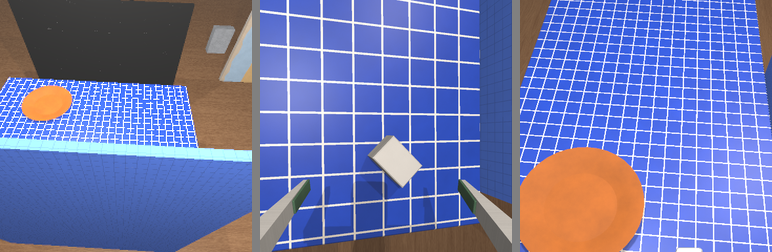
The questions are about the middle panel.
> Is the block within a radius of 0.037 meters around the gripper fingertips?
No
